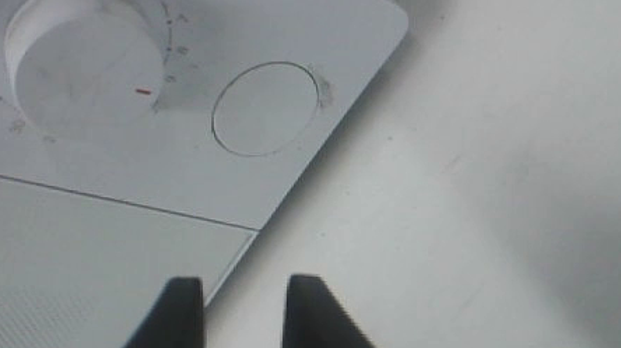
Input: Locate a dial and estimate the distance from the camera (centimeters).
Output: x=87, y=63, 17.0 centimetres
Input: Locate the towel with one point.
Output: I don't see any towel in this image.
